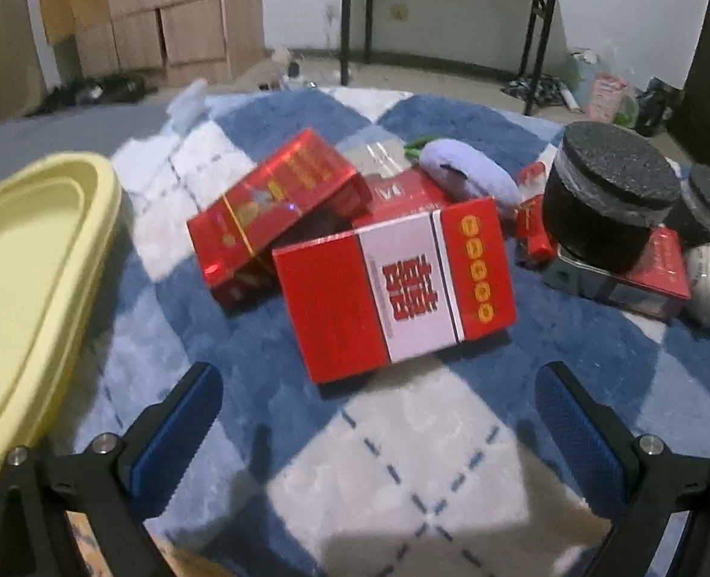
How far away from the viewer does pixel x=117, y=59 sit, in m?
1.466 metres
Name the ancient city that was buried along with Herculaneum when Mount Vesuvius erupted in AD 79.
Pompeii
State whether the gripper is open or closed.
The gripper is open, with its two jaws wide apart.
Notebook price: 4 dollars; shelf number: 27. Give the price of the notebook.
4 dollars
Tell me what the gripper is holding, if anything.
The gripper isn't holding anything.
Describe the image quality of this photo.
The image is somewhat soft and grainy, with fairly dim indoor lighting.
